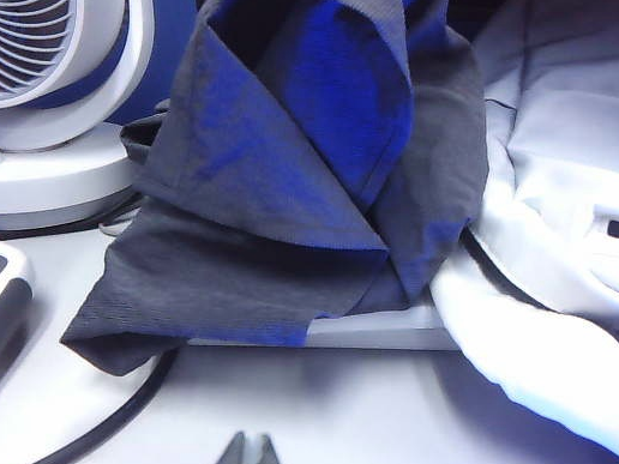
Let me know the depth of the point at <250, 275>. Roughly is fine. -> Around 30 centimeters.
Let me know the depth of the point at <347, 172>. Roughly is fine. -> Around 29 centimeters.
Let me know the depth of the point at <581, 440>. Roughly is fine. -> Around 31 centimeters.
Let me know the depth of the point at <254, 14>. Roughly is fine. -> Around 28 centimeters.
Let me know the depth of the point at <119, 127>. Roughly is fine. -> Around 56 centimeters.
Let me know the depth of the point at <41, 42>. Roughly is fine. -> Around 42 centimeters.
